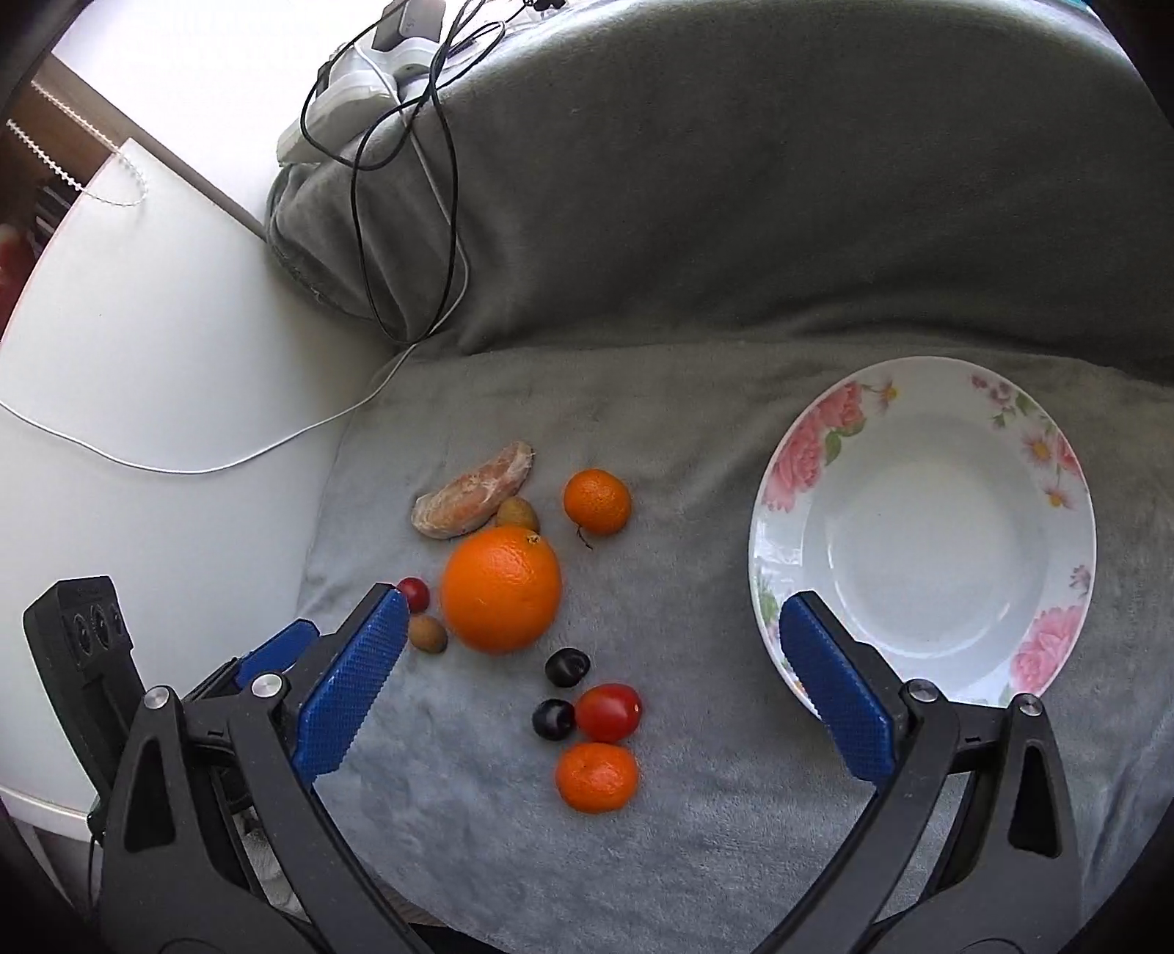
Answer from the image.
distant one of the grey blanket roll, the cherry tomato:
cherry tomato
the small mandarin vs the flowered bowl closest:
flowered bowl
real distance the grey towel @ (704,843) to the grey blanket roll @ (771,183) (centimeters):
32.3
the grey towel-the small brownish fruit closer to camera:
grey towel
the small mandarin width (real) (centimeters):
3.5
